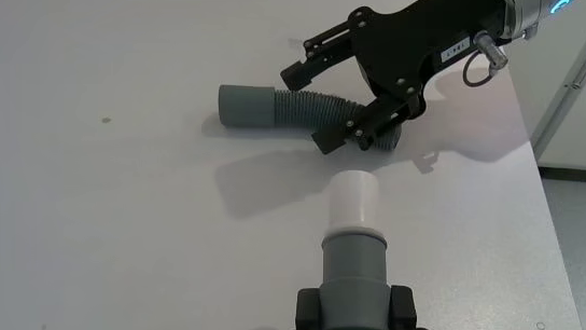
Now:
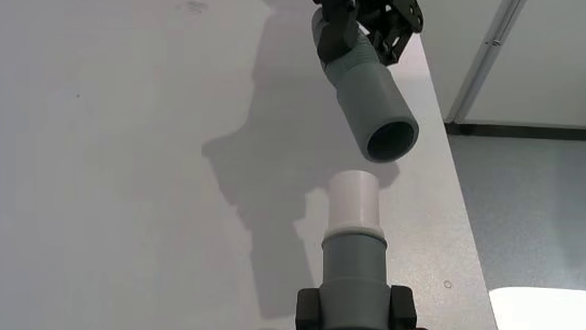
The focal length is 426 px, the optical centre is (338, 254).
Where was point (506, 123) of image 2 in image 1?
[583, 167]
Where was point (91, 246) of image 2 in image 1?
[193, 261]
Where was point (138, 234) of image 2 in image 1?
[235, 253]
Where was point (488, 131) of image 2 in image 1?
[563, 175]
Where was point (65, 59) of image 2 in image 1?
[179, 93]
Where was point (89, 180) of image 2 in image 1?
[194, 200]
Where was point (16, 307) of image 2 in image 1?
[126, 313]
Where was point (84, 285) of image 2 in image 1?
[185, 297]
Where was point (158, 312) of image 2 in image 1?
[252, 329]
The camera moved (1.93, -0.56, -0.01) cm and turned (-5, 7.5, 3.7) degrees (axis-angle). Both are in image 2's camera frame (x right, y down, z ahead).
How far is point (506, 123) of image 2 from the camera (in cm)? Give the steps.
In image 1: (583, 167)
Lens distortion: small
Corrected for the turn = (583, 167) rotated by (5, -7.5, -3.7) degrees = (511, 121)
Disparity in x = 511 − 506 = 5 px, too small to triangulate
Depth ≈ 126.0 cm
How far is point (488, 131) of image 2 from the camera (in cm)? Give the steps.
In image 1: (563, 175)
Lens distortion: small
Corrected for the turn = (563, 175) rotated by (5, -7.5, -3.7) degrees = (493, 129)
Disparity in x = 493 − 488 = 5 px, too small to triangulate
Depth ≈ 133.8 cm
